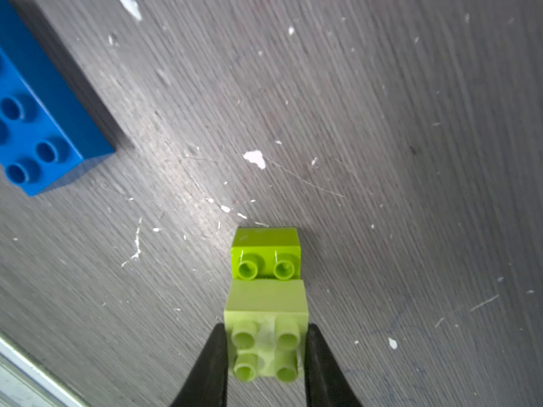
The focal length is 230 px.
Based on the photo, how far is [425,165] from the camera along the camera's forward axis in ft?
0.349

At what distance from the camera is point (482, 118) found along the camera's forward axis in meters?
0.099

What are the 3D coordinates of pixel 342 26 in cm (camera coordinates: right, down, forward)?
(2.8, -6.5, 9.0)

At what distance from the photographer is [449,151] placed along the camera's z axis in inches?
4.09

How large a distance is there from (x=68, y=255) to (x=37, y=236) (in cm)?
1.7

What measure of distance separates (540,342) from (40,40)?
30.0cm

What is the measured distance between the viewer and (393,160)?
10.6 cm

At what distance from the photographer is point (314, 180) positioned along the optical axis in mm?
110

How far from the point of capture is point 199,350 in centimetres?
14.7

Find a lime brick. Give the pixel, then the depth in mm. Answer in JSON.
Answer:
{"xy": [265, 247], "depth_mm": 97}

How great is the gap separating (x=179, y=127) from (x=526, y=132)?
0.512 feet

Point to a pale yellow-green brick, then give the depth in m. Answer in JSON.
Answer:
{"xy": [266, 303], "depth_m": 0.087}

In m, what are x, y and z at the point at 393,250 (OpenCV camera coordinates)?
(0.065, 0.023, 0.121)

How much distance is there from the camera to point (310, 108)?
0.100m

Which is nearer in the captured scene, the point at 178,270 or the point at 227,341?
the point at 227,341

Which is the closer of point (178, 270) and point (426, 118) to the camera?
point (426, 118)

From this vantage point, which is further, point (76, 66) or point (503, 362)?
point (503, 362)

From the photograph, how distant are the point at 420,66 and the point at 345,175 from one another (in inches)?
1.98

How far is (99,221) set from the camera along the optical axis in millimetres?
120
